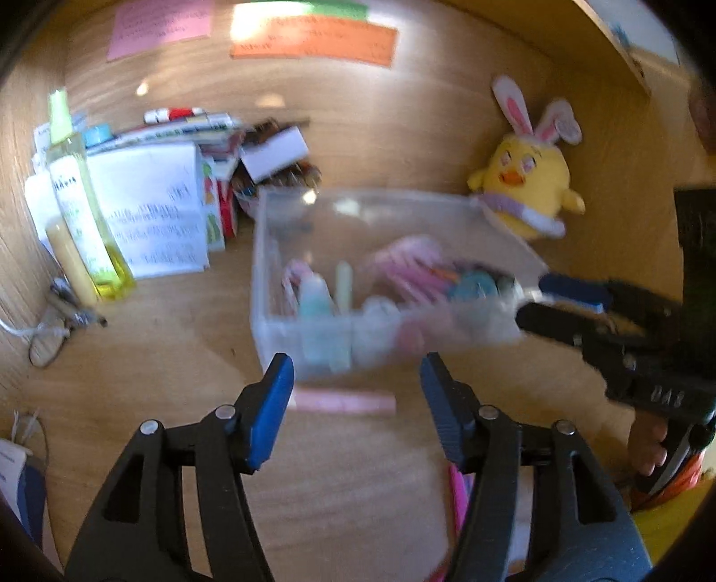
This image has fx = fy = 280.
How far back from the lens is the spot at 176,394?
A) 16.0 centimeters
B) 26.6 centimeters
A
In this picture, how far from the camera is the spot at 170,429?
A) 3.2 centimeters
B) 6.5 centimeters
B
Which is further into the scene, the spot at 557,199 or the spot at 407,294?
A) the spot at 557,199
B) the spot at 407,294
A
